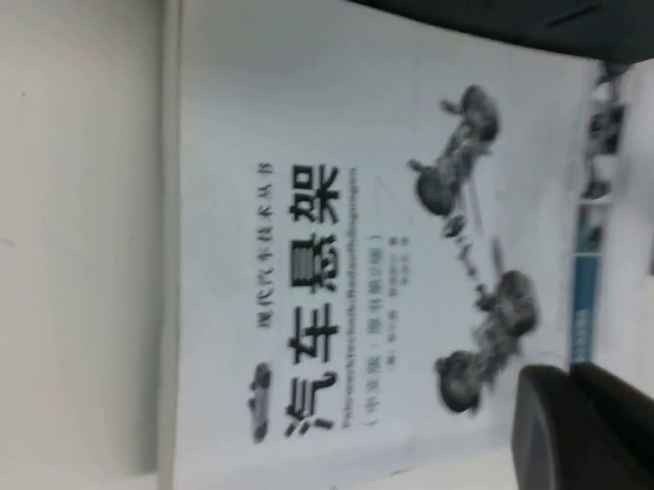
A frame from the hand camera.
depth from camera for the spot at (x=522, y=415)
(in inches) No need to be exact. Estimated at 4 inches.
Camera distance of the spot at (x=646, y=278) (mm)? That's 342 millimetres.
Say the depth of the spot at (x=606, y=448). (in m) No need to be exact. It's roughly 0.08 metres from the lens.
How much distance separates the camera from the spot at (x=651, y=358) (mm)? That's 352 millimetres.
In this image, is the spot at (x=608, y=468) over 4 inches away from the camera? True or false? false
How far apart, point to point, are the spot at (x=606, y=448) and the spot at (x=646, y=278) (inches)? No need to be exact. Roughly 12 inches.
